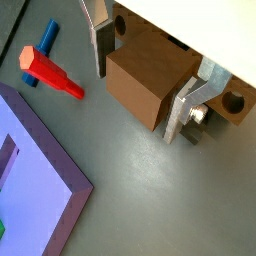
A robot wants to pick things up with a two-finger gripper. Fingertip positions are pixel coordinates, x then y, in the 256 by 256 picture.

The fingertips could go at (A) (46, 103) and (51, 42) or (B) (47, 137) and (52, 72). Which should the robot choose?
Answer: A

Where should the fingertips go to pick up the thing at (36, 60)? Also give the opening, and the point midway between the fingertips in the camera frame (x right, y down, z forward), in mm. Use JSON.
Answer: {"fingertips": [[40, 93], [56, 51]], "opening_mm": 45, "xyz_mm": [-97, -54, 197]}

